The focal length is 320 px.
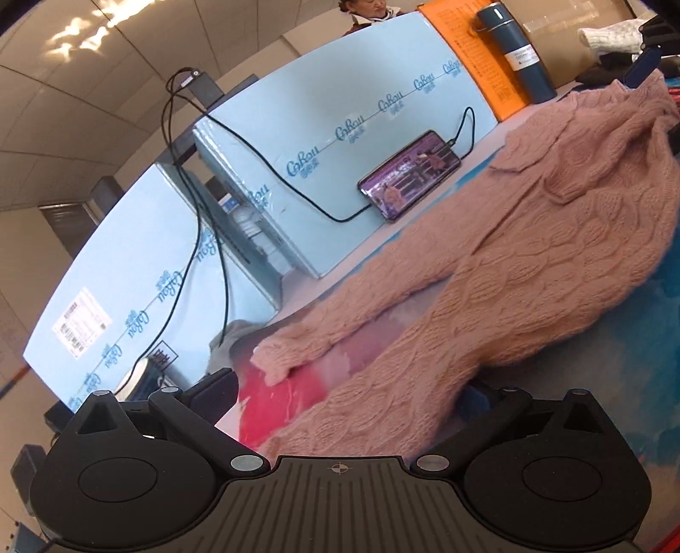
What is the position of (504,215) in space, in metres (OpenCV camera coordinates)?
(0.131, -0.062, 0.225)

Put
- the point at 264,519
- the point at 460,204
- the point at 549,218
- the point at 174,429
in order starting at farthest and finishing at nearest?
the point at 460,204
the point at 549,218
the point at 174,429
the point at 264,519

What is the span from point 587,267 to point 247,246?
0.482 metres

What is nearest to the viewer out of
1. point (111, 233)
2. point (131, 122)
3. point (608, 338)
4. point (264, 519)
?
point (264, 519)

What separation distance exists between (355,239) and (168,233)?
25.7 centimetres

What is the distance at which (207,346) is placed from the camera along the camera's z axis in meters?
0.433

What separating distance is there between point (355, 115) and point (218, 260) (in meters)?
0.280

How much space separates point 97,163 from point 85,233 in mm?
832

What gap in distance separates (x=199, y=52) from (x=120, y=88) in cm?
93.6

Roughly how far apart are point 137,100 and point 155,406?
139.79 inches

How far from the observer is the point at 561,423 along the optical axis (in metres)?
0.065

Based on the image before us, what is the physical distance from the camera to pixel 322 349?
0.857 ft

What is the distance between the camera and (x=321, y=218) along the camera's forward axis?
0.416 metres

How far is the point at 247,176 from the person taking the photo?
1.226 ft

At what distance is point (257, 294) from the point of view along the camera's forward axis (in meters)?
0.425

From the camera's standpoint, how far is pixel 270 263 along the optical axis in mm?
592

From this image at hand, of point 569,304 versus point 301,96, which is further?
point 301,96

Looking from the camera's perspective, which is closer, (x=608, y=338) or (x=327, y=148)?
(x=608, y=338)

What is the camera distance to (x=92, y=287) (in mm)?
369

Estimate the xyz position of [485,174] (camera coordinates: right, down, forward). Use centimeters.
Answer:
(16.0, -13.2, 30.9)

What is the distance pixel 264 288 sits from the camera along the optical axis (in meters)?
0.430

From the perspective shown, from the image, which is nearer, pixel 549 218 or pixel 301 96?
pixel 549 218

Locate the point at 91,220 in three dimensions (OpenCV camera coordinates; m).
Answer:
(-3.228, -0.935, 3.085)
